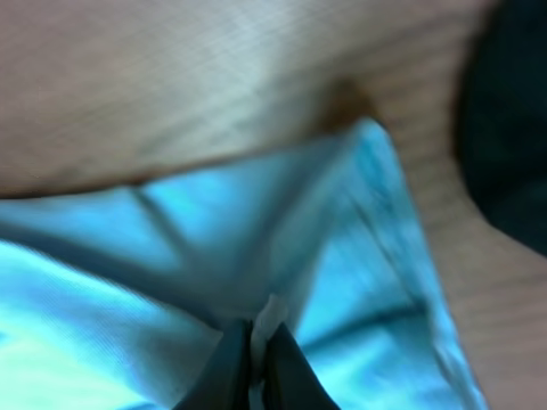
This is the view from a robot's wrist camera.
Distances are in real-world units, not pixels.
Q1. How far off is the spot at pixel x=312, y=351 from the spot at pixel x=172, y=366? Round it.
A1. about 0.07 m

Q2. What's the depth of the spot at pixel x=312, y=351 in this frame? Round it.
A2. about 0.19 m

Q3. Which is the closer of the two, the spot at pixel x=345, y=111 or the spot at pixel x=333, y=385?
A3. the spot at pixel x=345, y=111

